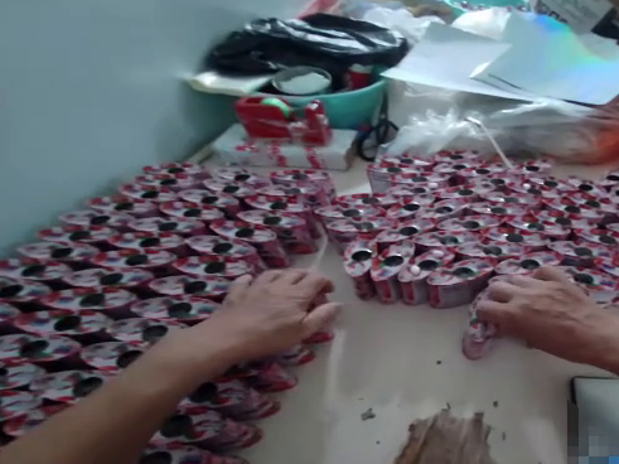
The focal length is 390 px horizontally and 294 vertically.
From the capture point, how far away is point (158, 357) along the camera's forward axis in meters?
0.344

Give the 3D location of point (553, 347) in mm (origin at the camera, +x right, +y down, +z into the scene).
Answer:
(189, 122, 267)

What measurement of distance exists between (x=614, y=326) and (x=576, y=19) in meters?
1.058

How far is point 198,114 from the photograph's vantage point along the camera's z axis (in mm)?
885

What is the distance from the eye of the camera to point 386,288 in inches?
18.47

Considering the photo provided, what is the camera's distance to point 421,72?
833 millimetres

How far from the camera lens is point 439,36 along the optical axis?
0.905 metres

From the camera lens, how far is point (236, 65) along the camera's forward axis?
90.9 centimetres

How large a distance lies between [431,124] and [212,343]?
592 millimetres

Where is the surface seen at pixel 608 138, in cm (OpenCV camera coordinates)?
(53.4, -25.1, 65.1)

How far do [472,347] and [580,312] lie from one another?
0.431ft

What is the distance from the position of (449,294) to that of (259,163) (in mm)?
530

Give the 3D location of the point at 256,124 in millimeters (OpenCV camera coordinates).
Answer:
(-67, -221, 799)

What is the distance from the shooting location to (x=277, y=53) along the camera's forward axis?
91.6 centimetres

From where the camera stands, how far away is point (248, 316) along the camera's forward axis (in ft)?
1.290

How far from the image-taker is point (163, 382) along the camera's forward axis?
0.327 m
